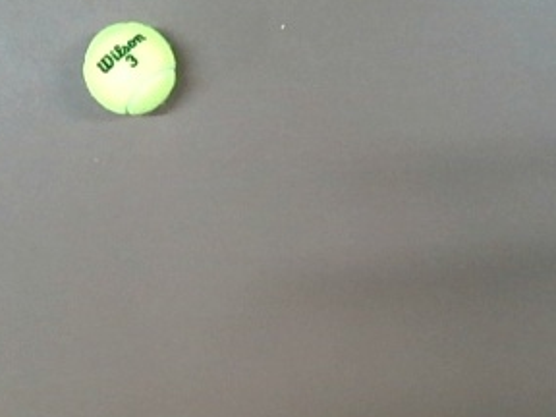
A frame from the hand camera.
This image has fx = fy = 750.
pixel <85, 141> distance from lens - 601 mm.
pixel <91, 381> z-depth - 631 mm.
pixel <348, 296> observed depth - 634 mm.
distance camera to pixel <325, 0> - 598 mm.
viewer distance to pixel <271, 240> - 623 mm.
